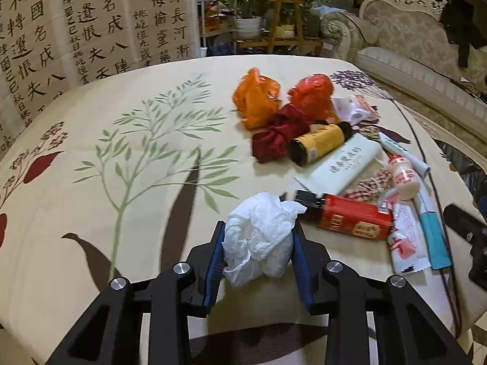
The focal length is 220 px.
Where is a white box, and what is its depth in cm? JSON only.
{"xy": [348, 161], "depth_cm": 17.6}
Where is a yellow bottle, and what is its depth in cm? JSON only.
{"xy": [320, 145], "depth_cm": 17.9}
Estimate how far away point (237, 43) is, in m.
1.059
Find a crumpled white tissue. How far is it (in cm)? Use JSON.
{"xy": [259, 238], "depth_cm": 9.8}
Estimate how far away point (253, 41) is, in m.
1.061
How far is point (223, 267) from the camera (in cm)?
9.9
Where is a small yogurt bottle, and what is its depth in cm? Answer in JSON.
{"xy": [404, 178], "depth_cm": 14.8}
